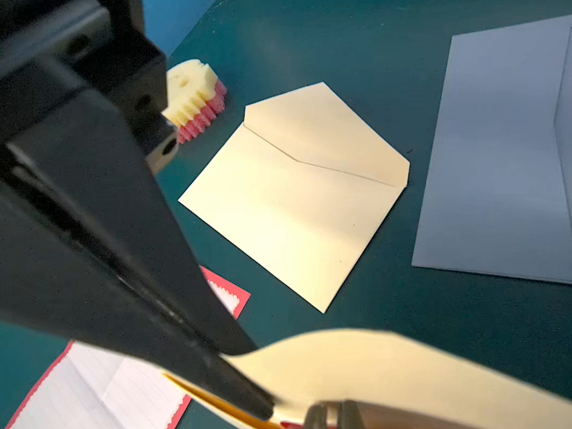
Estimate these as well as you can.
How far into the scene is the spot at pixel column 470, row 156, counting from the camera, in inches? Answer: ~10.2 inches
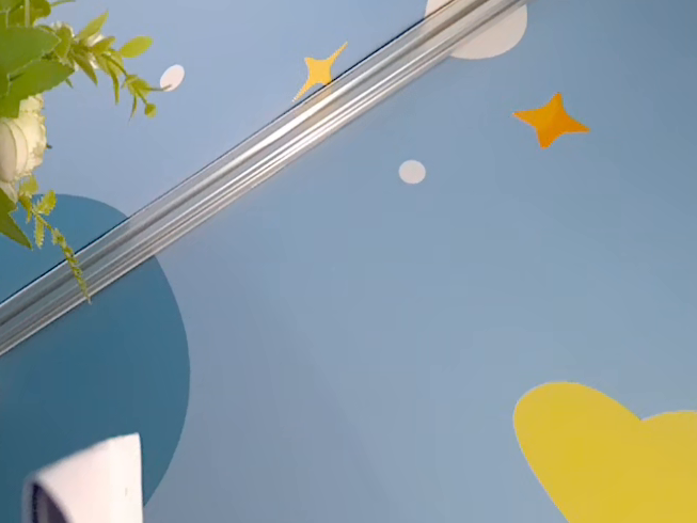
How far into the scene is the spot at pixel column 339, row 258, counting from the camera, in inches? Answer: ~29.2 inches
